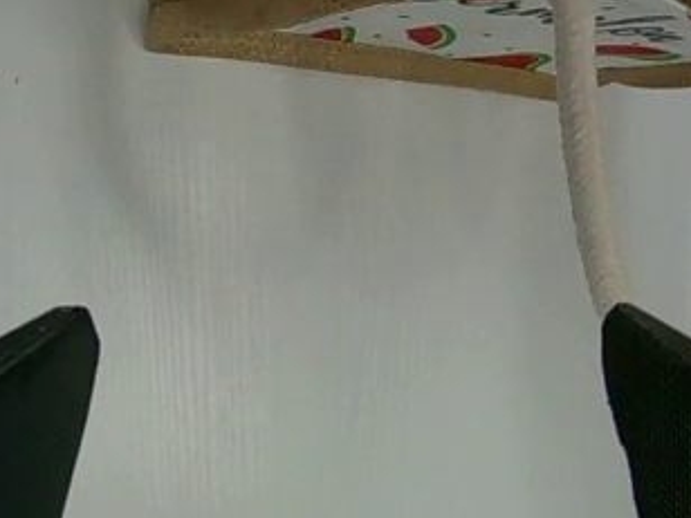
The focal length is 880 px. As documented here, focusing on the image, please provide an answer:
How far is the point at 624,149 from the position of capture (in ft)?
1.504

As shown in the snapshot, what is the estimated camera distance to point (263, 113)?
1.135ft

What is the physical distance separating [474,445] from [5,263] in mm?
233

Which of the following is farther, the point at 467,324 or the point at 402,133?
the point at 467,324

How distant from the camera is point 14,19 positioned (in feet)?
0.960

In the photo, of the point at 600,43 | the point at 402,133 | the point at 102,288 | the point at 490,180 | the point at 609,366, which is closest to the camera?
the point at 609,366

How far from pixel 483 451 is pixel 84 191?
0.749 ft

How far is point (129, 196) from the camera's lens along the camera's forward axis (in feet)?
1.050

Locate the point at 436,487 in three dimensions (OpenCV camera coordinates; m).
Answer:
(0.042, 0.106, 0.412)

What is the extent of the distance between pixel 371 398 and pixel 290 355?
0.152ft

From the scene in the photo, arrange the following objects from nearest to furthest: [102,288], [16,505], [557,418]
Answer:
[16,505] → [102,288] → [557,418]

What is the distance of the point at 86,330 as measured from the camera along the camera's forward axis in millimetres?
147

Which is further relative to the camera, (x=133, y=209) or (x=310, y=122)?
(x=310, y=122)

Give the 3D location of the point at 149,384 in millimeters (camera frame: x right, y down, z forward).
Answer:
(-74, 47, 332)

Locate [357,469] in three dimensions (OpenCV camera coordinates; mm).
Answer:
(5, 92, 387)

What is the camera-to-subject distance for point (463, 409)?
0.416 meters

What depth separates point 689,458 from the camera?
4.43 inches

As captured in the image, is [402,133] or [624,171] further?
[624,171]

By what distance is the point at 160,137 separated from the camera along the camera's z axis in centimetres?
32.4

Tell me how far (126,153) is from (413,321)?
151 millimetres

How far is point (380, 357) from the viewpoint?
1.273 ft

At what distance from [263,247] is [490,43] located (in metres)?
0.123
